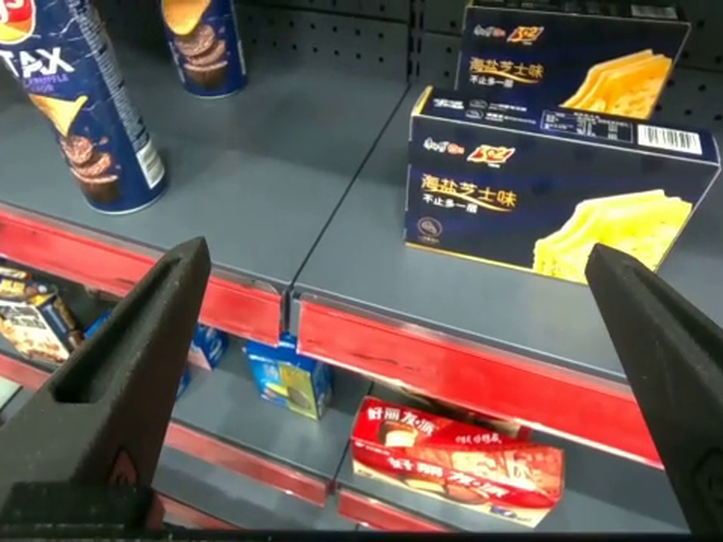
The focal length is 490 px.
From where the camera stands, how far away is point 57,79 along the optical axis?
1.025 feet

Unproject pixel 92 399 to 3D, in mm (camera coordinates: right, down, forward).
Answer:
(-43, 21, 81)

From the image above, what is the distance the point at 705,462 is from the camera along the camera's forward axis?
0.258 ft

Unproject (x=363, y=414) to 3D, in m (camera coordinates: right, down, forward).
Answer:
(0.004, 0.174, 0.607)

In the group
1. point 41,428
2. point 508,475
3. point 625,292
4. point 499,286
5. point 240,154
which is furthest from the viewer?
point 508,475

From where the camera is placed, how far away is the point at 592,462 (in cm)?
65.4

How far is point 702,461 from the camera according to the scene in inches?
3.13

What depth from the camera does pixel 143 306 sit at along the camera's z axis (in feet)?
0.322

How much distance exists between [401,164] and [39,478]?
39.6 cm

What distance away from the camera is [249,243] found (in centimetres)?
37.6

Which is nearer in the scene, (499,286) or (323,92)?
(499,286)

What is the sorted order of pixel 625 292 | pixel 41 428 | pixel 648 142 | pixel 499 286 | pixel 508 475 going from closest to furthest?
pixel 41 428
pixel 625 292
pixel 648 142
pixel 499 286
pixel 508 475

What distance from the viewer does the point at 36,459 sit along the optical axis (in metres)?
0.066

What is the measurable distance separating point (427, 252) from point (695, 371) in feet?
0.945

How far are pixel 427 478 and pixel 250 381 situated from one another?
0.303 metres

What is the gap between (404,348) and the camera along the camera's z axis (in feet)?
1.079

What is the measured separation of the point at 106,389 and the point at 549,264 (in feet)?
1.032

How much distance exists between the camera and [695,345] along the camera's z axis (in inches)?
3.43

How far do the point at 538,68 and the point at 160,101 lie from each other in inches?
14.25

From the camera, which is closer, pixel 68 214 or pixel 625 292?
pixel 625 292

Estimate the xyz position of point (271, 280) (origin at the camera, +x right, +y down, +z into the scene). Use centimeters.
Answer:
(-6.2, 0.6, 35.3)

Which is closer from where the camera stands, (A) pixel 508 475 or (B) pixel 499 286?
(B) pixel 499 286

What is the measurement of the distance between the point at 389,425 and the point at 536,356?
324mm
